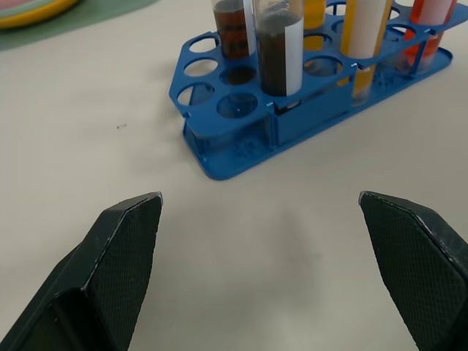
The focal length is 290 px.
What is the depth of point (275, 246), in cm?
16.8
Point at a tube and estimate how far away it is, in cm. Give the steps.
Location: (278, 17)
Endpoints: (257, 48), (303, 48)
Span in pixels = 303 - 257 = 46 px
Actual span ≈ 2.7 cm
Distance = focal length * actual span / span in pixels = 290 * 2.7 / 46 = 17.0 cm
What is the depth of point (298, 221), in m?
0.177
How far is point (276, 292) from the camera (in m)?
0.151
